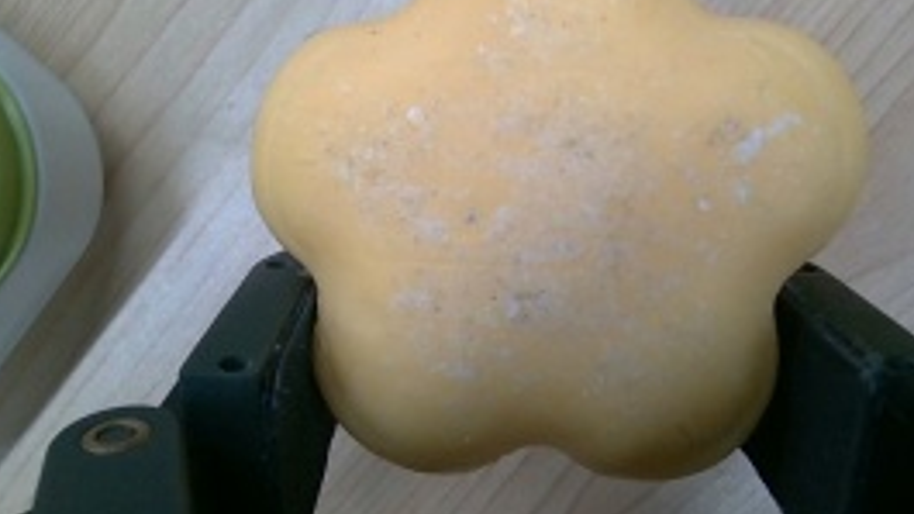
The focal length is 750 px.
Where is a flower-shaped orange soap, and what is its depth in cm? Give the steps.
Position in the image: (560, 177)
Edge pixels: (316, 39), (774, 382)
Size in pixels = √((774 − 316)² + (382 − 39)²) = 572 px
Physical size ≈ 6.1 cm
Depth = focal length × physical size ÷ size in pixels = 750 × 6.1 ÷ 572 = 8.0 cm
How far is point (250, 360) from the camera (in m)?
0.073
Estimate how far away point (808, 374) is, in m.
0.080
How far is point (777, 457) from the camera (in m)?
0.086
